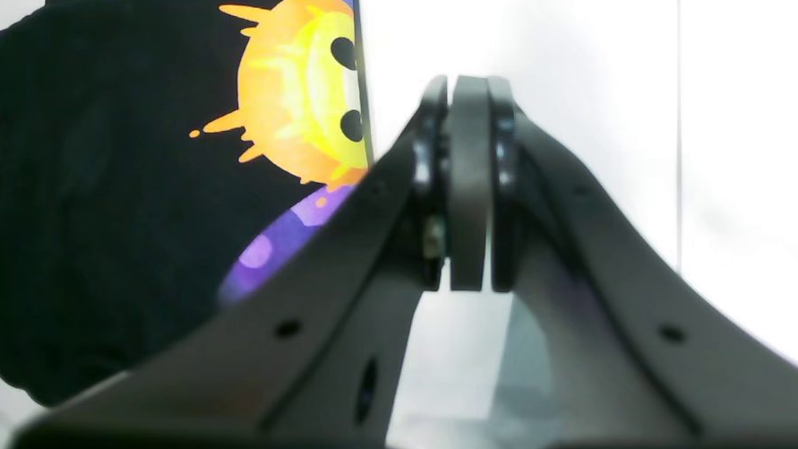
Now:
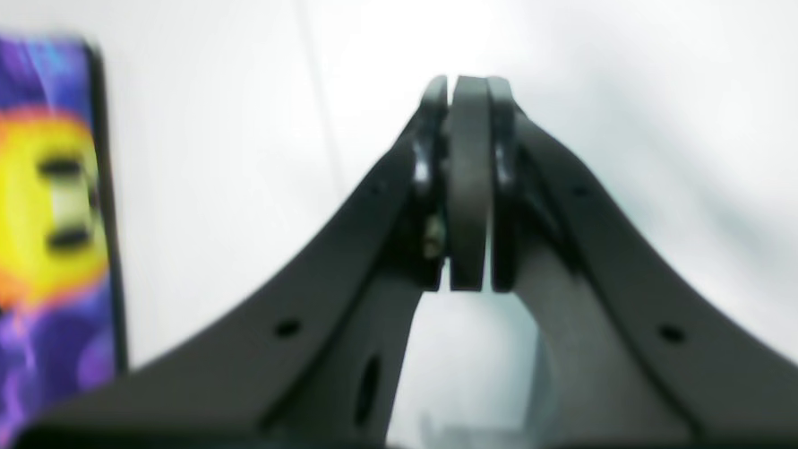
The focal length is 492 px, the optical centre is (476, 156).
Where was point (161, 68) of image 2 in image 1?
[459, 25]
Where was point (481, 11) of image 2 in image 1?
out of view
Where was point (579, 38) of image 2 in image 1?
out of view
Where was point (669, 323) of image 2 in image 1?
on the gripper
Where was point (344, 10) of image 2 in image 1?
[714, 28]
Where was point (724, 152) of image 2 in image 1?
out of view
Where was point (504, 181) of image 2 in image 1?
moved
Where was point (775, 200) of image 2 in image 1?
out of view
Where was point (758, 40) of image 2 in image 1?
out of view
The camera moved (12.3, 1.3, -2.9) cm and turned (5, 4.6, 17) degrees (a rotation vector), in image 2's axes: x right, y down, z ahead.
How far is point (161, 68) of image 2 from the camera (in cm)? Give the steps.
In image 1: (459, 25)
Lens distortion: small
Corrected for the turn = (459, 25) rotated by (-5, -4.6, -17) degrees = (389, 85)
Disparity in x = 389 - 161 = 228 px
Pixels from centre = 389 - 476 = -87 px
Depth = (focal length * move right - pixels from centre * move ahead) / disparity = (492 * 12.3 - (-87) * (-2.9)) / 228 = (6051.6 - 252.3) / 228 = 5799.3 / 228 = 25.4 cm
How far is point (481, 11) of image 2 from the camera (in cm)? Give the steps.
In image 1: out of view, so can't triangulate
Estimated depth ~ 21.7 cm
